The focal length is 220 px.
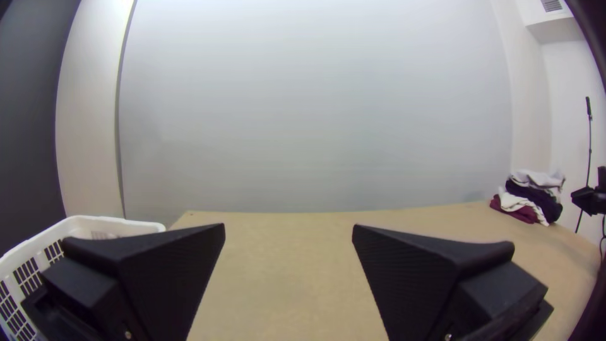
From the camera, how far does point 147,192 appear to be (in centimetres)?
67.5

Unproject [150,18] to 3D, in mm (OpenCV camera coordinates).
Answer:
(-524, -596, 543)

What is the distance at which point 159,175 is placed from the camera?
66.4 centimetres

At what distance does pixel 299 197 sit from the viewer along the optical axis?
0.70m

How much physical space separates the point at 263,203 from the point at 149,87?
1.885ft

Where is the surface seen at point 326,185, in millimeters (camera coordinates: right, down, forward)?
(126, 36, 695)

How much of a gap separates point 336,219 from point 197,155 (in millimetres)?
469

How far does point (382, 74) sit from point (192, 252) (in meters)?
0.75

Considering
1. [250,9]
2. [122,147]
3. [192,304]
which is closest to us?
[192,304]

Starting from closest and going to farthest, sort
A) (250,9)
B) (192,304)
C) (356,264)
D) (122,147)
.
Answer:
(192,304) < (356,264) < (250,9) < (122,147)

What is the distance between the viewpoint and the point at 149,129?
0.63m

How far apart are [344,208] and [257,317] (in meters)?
0.56

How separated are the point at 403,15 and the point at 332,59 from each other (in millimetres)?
384

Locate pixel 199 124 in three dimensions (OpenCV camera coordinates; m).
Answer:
(-0.278, -0.158, 0.638)

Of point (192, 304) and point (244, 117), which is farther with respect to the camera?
point (244, 117)

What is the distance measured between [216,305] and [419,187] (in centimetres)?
77.6

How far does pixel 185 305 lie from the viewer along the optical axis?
65 millimetres

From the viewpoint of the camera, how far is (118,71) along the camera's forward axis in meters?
0.58

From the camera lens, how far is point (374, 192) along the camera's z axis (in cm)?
70.8

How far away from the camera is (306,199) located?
0.70 m

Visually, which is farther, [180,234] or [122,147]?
[122,147]

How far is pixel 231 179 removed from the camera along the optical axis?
67.7 cm
